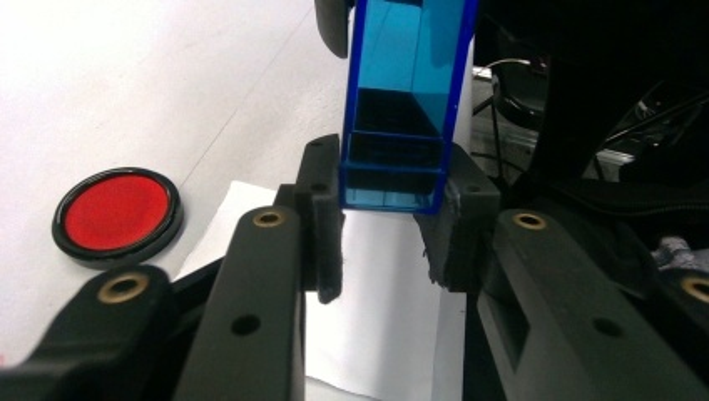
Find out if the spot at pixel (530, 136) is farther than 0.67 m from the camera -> yes
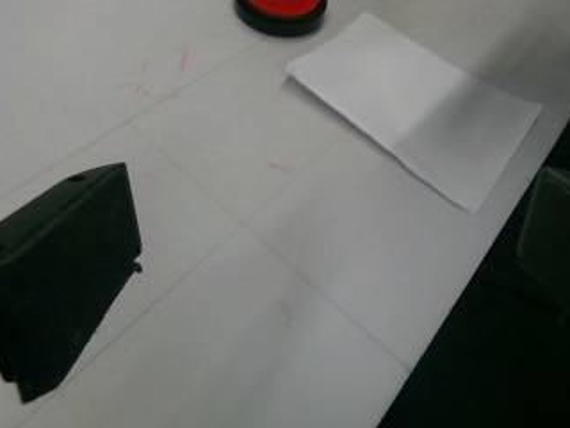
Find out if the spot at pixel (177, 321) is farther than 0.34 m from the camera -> no
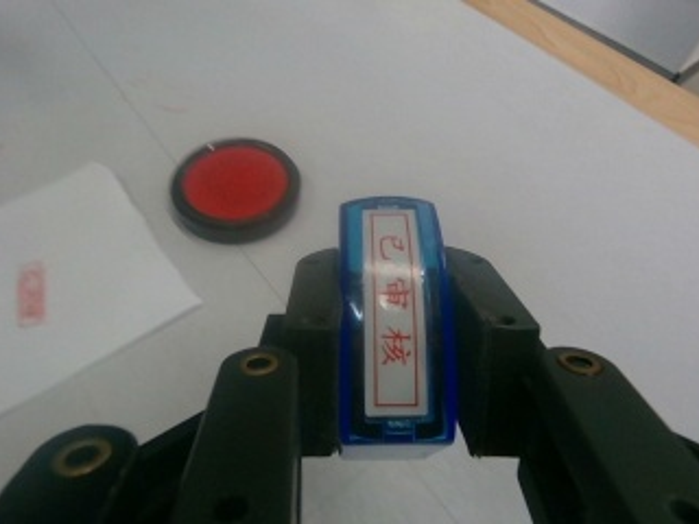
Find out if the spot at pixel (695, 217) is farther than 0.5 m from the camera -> no
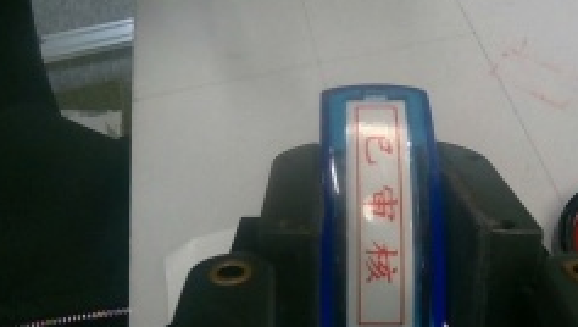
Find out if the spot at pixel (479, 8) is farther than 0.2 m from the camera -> yes
